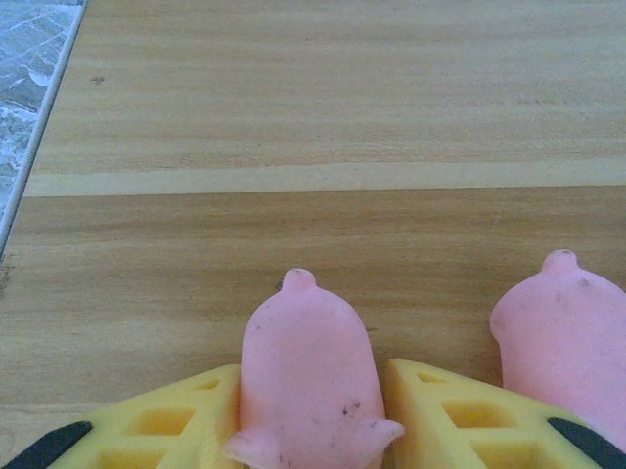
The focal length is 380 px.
Question: The pink rounded plastic blob at (306, 331) — depth, in m? Answer in a sentence.
Answer: Measured from the camera, the pink rounded plastic blob at (306, 331) is 0.078 metres away.

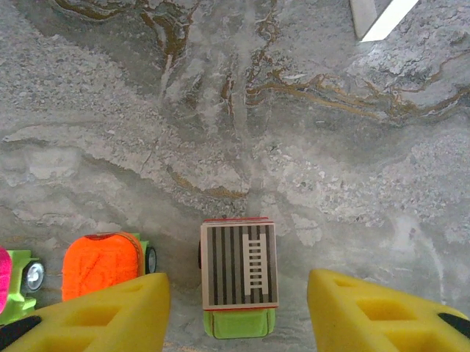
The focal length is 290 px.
Question: The striped ladder roof — depth, in m? Answer in a sentence.
Answer: Measured from the camera, the striped ladder roof is 0.096 metres away.

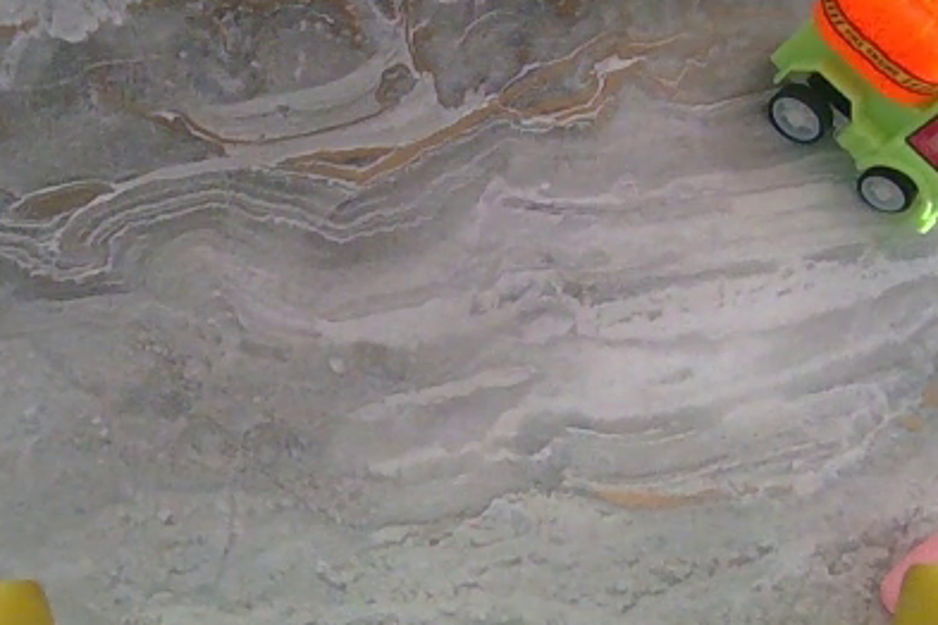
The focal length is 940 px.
Question: The orange-topped car at (898, 65) — depth, in m? Answer in a sentence.
Answer: Measured from the camera, the orange-topped car at (898, 65) is 0.168 metres away.

